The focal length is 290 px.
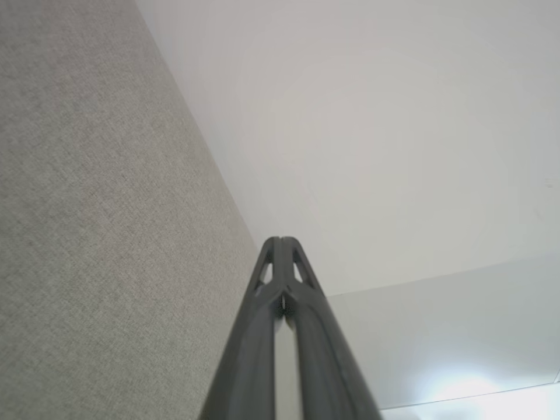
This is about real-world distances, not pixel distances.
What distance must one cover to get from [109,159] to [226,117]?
0.401 metres

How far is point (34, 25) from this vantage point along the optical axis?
15.7 cm

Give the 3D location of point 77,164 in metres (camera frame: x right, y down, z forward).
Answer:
(-0.119, -0.027, 0.165)

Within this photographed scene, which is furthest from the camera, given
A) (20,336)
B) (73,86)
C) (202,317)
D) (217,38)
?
(217,38)

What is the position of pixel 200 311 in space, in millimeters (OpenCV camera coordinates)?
(-68, 87, 247)

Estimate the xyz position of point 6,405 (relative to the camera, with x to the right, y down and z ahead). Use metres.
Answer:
(-0.116, 0.083, 0.116)

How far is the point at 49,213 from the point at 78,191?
0.070 feet

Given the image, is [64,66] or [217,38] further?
[217,38]

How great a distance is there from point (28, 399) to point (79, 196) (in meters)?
0.100

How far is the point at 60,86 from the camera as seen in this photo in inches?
6.49

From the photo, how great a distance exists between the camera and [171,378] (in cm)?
20.3

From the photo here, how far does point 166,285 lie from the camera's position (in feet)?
0.702

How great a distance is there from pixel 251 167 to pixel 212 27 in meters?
0.269

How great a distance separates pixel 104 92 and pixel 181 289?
156 millimetres

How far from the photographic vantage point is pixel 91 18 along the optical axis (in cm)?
20.3

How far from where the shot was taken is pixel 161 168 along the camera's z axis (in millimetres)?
237

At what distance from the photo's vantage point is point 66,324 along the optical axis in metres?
0.145

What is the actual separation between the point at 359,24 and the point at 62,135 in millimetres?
446

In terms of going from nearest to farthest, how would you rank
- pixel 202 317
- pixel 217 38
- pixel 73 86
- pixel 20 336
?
pixel 20 336 → pixel 73 86 → pixel 202 317 → pixel 217 38

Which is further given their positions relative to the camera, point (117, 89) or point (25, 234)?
point (117, 89)

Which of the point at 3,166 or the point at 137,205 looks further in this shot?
the point at 137,205

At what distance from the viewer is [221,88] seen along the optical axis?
1.728ft

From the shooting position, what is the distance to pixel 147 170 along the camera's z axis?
0.221m
